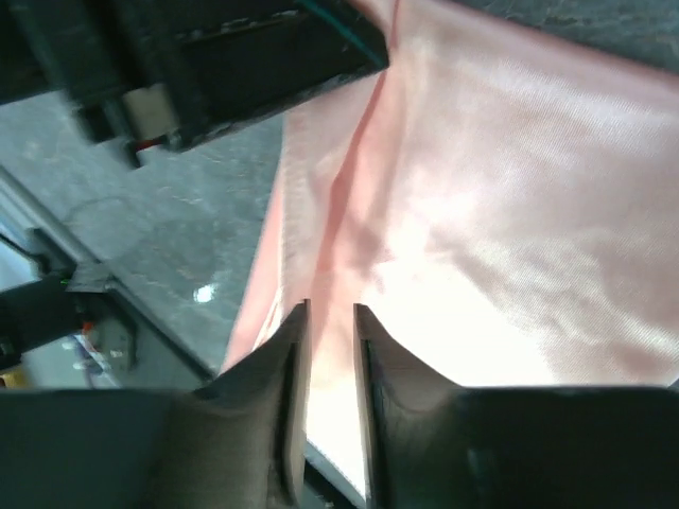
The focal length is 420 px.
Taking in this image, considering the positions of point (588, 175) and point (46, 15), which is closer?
point (46, 15)

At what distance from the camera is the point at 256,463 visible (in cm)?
7.8

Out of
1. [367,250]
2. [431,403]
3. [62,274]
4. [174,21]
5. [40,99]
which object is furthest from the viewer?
[62,274]

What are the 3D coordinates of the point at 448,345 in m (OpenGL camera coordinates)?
(0.050, -0.040, -0.186)

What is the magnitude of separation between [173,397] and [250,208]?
202 millimetres

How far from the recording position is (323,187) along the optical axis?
7.36 inches

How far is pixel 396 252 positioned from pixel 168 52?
0.402 feet

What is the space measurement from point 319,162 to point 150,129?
87 millimetres

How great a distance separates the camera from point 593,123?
0.130 metres

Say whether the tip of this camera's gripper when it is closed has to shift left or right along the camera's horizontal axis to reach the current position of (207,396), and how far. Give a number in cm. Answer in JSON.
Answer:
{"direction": "left", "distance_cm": 2.1}

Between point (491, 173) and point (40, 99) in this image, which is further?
point (40, 99)

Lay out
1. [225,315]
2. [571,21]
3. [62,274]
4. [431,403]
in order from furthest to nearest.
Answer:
1. [62,274]
2. [225,315]
3. [571,21]
4. [431,403]

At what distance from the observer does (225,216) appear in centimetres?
25.3

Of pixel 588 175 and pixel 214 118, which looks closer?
pixel 214 118

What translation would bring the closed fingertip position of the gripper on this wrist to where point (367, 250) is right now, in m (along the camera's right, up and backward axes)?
(0.016, 0.023, -0.048)

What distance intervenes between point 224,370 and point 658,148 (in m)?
0.137

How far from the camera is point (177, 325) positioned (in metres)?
0.330

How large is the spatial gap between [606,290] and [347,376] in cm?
13.6

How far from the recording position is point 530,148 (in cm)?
14.3

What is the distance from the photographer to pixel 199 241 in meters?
0.277

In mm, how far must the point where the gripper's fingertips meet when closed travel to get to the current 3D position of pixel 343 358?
87

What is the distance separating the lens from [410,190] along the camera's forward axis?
0.175 metres

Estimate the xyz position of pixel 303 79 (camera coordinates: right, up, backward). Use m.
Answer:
(-0.010, 0.054, -0.127)

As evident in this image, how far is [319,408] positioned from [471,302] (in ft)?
0.420

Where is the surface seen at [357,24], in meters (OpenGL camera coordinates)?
(0.006, 0.076, -0.135)

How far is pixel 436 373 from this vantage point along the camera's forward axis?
85 millimetres

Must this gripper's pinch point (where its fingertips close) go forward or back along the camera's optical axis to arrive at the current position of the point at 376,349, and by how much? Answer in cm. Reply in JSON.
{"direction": "back", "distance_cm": 4.9}
